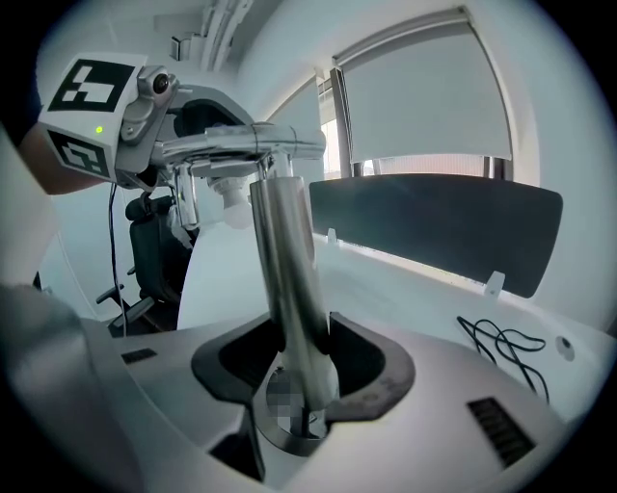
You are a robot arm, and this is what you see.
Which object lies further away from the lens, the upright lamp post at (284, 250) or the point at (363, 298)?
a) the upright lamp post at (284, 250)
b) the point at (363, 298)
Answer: b)
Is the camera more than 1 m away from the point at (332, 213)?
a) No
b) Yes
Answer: a)
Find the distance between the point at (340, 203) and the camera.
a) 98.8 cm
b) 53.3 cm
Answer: b)
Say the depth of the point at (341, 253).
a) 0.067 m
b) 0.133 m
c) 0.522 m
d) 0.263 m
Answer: c)
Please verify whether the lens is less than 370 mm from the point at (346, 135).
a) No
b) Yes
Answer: a)
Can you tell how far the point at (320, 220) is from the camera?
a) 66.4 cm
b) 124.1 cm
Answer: a)
